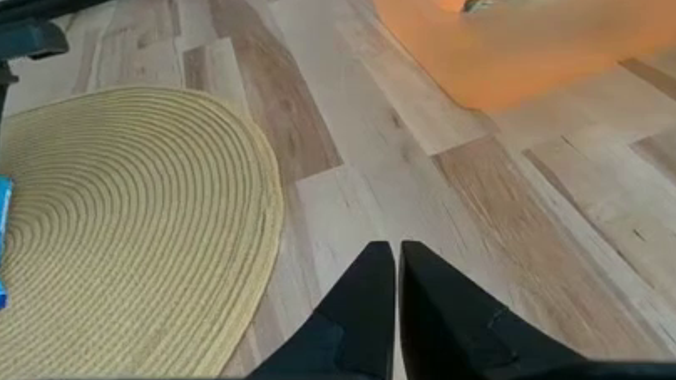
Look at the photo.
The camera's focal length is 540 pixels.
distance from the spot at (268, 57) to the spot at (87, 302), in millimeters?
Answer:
Approximately 234 mm.
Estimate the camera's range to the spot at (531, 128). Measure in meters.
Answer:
Approximately 0.295 m.
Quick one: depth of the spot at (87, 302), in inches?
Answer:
Approximately 10.8 in.
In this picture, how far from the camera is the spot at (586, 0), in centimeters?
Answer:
Approximately 28.5 cm.
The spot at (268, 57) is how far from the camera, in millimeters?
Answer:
Approximately 433 mm.
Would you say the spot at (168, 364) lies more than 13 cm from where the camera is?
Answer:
Yes.
